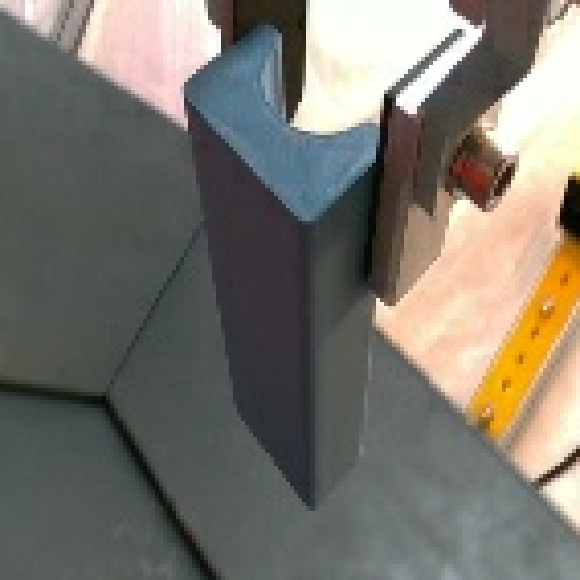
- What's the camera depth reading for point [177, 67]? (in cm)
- 81.6 cm
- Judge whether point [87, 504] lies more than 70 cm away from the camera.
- no
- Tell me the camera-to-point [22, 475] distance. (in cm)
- 38.5 cm
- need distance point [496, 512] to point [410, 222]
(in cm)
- 35.8 cm
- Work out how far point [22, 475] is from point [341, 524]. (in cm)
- 20.5 cm
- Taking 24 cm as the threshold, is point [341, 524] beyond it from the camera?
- yes
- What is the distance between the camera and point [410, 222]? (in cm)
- 11.6 cm
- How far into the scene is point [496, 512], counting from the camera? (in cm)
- 43.0 cm
